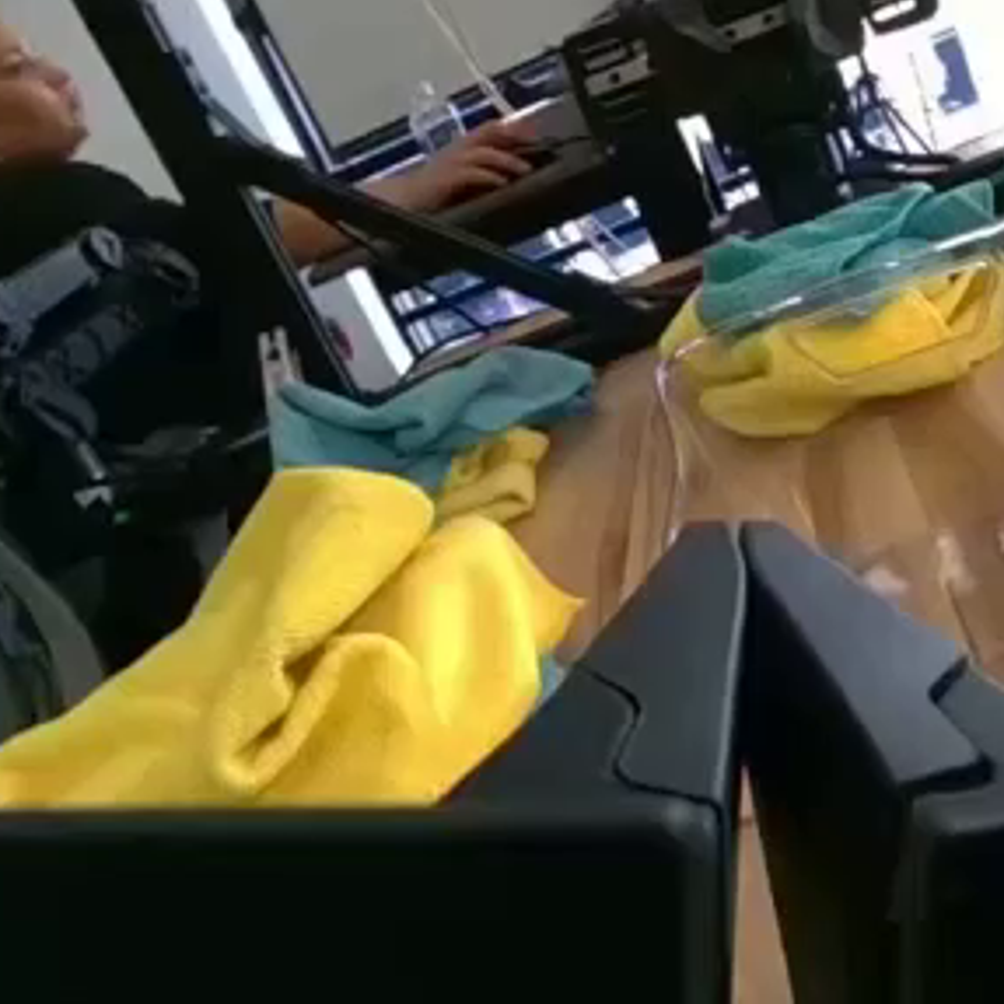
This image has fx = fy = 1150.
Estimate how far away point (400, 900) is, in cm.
3.6
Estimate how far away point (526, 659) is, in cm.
39.8
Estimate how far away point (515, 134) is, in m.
1.32
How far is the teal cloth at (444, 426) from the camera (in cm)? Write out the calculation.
Physical span: about 19.3 cm
Endpoints: (273, 456), (590, 401)
Span in the image = sqrt((590 - 273)^2 + (456 - 401)^2) = 322 px
Distance from the camera = focal length * physical span / span in the image = 1150 * 19.3 / 322 = 68.9 cm
